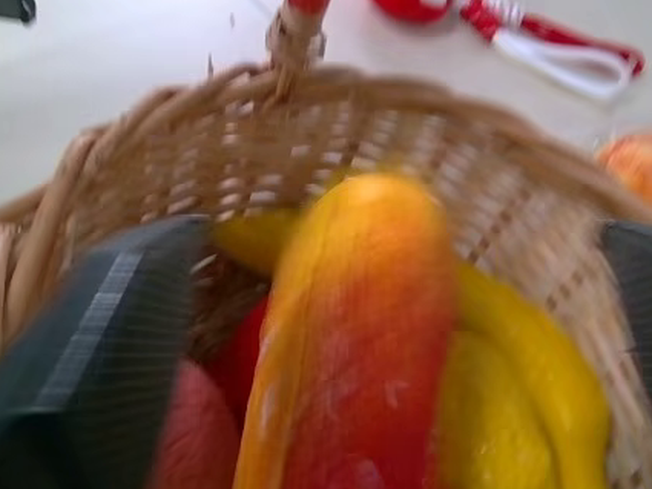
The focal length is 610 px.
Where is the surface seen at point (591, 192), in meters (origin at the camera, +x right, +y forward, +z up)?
(0.087, 0.196, 0.017)

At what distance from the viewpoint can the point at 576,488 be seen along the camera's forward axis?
17.9 centimetres

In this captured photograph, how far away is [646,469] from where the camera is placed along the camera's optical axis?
17.7cm

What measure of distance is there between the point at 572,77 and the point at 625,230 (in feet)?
1.120

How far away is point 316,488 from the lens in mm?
123

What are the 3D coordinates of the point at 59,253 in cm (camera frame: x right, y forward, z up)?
(-6.1, 14.1, -0.2)

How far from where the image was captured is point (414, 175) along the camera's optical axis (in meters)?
0.231

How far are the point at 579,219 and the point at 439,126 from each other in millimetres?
58

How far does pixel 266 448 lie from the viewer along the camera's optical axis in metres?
0.127

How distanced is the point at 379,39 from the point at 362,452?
0.315m

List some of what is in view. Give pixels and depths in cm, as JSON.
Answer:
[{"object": "red fruit", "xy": [187, 456], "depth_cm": 15.5}]

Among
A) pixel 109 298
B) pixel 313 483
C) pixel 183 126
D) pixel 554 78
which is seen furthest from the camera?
pixel 554 78

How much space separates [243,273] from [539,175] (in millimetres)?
118

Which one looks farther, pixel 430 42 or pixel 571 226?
pixel 430 42

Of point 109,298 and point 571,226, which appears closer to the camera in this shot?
point 109,298

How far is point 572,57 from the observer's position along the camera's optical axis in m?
0.400

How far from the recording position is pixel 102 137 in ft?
0.519

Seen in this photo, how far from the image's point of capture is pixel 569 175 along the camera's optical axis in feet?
0.656
